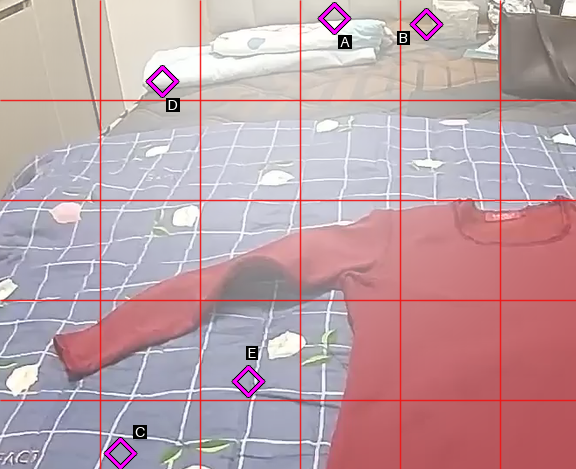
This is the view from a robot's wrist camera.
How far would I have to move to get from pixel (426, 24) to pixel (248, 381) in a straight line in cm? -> approx 172.7 centimeters
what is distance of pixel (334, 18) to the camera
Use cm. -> The depth is 211.0 centimeters.
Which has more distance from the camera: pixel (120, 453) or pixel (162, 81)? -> pixel (162, 81)
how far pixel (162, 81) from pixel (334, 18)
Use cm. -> It's about 69.1 centimeters.
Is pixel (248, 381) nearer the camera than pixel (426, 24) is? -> Yes.
